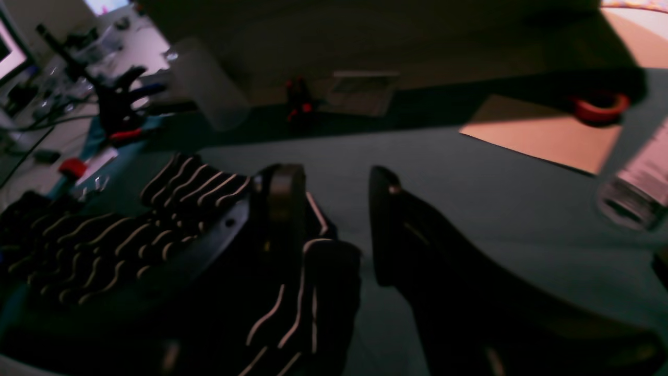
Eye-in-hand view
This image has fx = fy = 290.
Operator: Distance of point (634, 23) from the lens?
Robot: 349 millimetres
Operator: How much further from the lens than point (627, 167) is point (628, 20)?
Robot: 110 millimetres
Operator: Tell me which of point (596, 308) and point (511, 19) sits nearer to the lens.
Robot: Point (596, 308)
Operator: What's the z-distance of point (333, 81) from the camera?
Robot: 441 millimetres
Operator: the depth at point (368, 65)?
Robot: 444 millimetres
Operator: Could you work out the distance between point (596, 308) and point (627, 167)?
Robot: 127 millimetres
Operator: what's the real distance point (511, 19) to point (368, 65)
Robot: 211 millimetres
